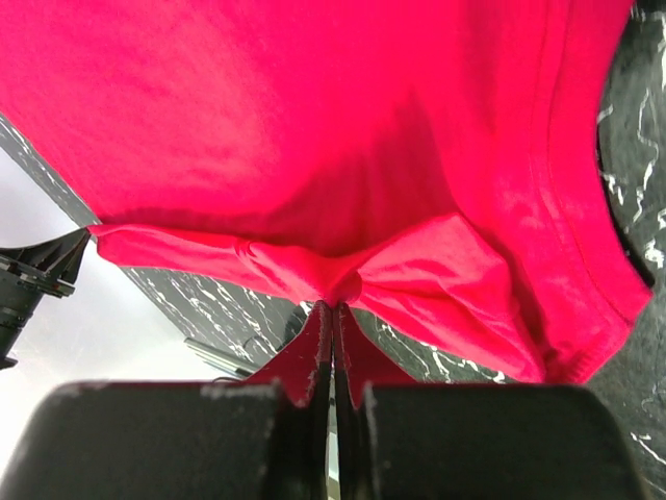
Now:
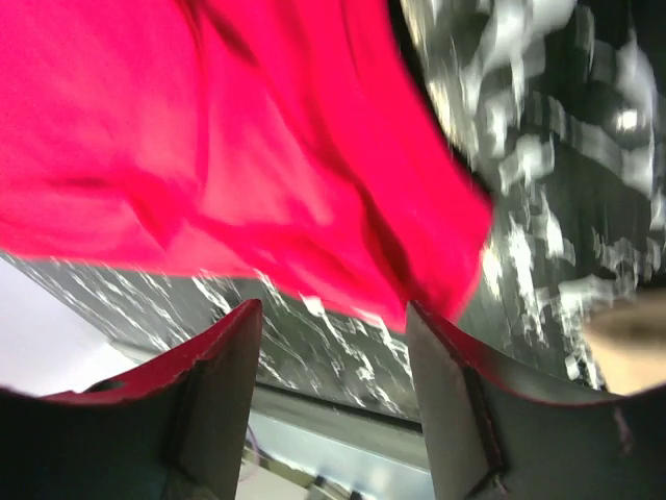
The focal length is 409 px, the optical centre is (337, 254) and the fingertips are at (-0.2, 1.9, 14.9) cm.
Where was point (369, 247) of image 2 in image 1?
[511, 312]
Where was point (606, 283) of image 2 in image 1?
out of view
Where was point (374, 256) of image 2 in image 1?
[513, 320]
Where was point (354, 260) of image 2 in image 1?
[490, 319]
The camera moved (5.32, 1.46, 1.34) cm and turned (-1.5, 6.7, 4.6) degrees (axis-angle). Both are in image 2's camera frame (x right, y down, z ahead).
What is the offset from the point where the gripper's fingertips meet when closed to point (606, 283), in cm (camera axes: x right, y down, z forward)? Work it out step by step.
Match in image 1: out of view, so can't triangulate
Depth ≈ 17.5 cm
Right of the camera ≈ 11.7 cm
Down from the camera ≈ 1.3 cm
From the fingertips = (right, down, depth) − fingertips = (11.7, 1.3, 17.5) − (-0.2, 1.9, 14.9) = (11.9, -0.6, 2.6) cm
Is that point where the fingertips would close? no
